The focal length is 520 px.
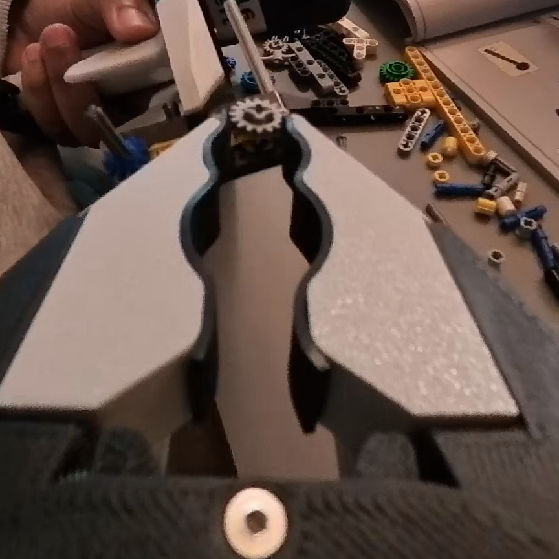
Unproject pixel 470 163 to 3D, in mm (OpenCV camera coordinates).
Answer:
(102, -64, 276)

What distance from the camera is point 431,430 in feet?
0.226

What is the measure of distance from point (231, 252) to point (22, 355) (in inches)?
6.94

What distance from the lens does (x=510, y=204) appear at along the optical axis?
0.253 m

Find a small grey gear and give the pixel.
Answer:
(255, 115)

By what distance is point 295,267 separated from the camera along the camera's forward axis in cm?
24.3

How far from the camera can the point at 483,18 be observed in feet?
1.088

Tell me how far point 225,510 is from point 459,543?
0.022 m

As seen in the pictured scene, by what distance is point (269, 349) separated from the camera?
0.732ft

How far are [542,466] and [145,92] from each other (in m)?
0.217

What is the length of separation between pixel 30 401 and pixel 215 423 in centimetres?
14.7

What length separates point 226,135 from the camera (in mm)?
121

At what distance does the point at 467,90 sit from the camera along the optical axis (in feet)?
0.995

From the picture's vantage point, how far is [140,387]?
70 mm

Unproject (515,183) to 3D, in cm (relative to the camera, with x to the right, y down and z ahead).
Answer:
(12.0, -5.1, 26.5)
